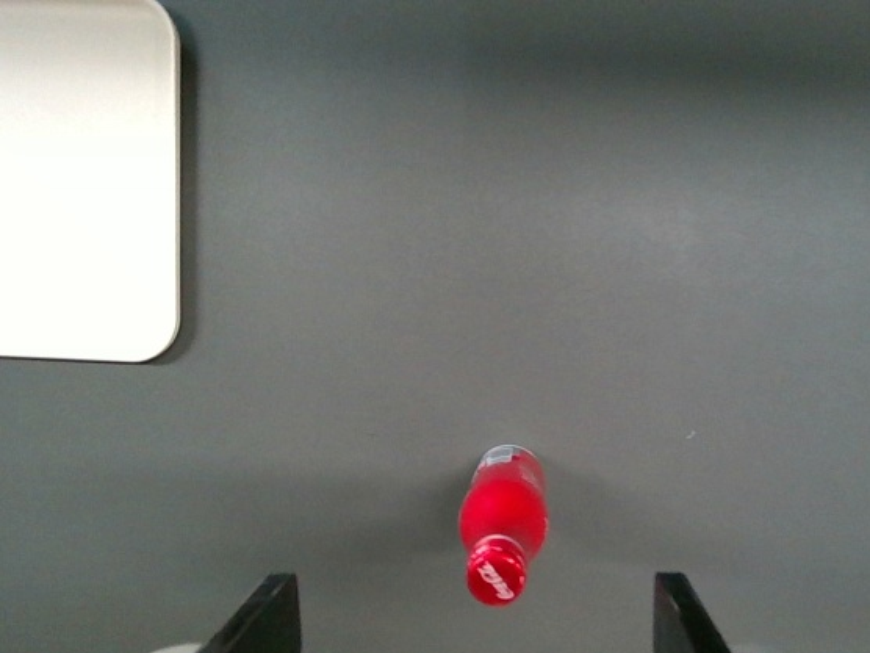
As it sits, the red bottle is 0.176m tall.
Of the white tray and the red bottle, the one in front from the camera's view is the red bottle.
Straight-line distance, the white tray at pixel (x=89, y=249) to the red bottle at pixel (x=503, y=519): 0.379m.
